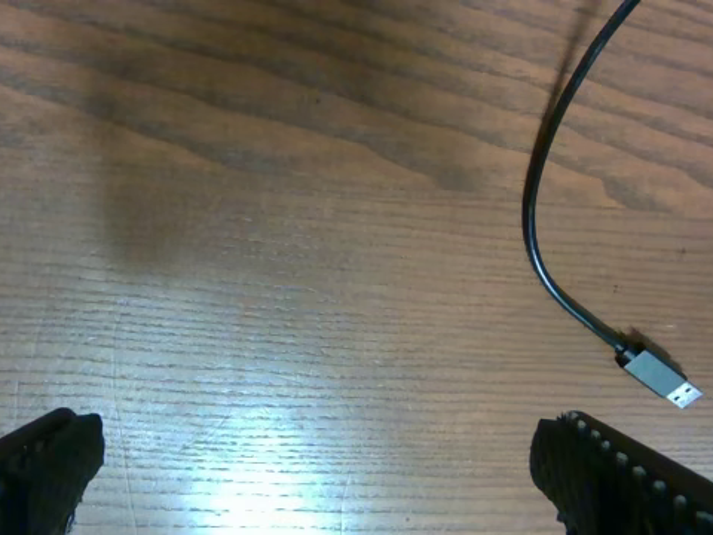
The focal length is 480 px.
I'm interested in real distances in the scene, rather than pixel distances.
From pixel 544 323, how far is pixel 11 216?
213 mm

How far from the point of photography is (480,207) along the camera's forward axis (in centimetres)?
20.1

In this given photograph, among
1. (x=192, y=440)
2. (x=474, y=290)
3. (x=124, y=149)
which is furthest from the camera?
(x=474, y=290)

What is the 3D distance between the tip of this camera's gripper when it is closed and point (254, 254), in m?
0.10

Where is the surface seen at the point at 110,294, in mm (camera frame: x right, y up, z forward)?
(-89, -10, 167)

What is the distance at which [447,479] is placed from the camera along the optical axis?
0.22 m

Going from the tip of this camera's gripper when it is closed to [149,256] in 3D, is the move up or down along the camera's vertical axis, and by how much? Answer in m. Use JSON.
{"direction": "up", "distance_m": 0.038}

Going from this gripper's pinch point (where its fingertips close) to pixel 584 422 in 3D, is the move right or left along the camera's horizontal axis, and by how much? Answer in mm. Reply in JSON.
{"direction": "right", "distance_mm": 49}

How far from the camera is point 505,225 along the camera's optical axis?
0.20 meters

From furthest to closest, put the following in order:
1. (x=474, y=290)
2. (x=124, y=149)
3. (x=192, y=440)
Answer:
(x=474, y=290), (x=192, y=440), (x=124, y=149)

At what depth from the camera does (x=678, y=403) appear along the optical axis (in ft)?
0.76

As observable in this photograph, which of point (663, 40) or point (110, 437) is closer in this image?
point (110, 437)

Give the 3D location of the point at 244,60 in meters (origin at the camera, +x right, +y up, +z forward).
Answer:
(-0.040, 0.074, 0.169)

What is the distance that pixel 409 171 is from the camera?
0.626ft

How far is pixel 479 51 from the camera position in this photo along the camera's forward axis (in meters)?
0.19

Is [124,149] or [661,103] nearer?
[124,149]

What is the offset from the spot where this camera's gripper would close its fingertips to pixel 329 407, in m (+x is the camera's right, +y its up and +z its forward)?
(-0.003, -0.023, 0.101)

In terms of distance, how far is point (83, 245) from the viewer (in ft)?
0.53

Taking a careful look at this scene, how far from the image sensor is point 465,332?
0.682 feet

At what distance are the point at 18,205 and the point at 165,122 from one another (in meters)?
0.06

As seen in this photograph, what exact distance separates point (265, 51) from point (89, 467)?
142 millimetres

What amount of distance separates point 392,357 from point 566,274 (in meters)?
0.09

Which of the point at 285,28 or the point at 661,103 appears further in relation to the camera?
the point at 661,103

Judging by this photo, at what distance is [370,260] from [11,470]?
0.460 feet

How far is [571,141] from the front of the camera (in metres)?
0.21

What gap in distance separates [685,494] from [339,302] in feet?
0.44

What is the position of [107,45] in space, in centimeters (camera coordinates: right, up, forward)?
(-8.4, 7.5, 15.6)
